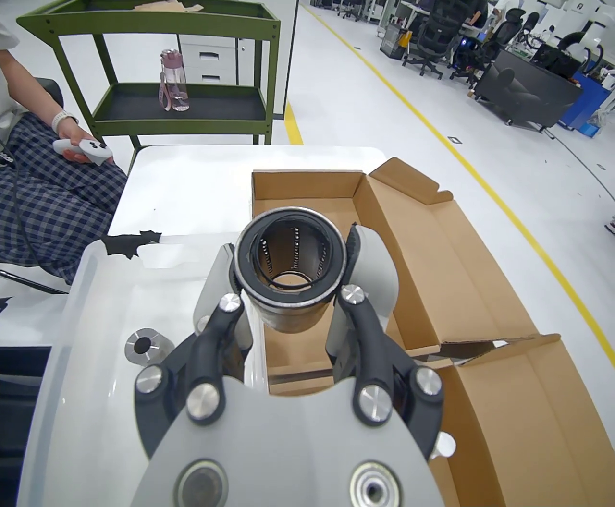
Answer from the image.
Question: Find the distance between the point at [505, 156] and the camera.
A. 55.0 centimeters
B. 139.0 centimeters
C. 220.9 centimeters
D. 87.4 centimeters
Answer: C

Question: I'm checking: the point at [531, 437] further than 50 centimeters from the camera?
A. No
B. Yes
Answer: A

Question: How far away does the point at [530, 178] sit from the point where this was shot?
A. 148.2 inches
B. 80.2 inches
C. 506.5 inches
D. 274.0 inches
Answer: B

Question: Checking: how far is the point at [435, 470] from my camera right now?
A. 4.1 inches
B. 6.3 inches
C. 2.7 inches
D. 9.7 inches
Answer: D

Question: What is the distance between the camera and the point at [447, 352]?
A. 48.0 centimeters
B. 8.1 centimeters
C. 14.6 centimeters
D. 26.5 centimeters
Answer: D

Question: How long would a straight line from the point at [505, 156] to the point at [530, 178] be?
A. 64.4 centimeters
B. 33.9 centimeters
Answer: B

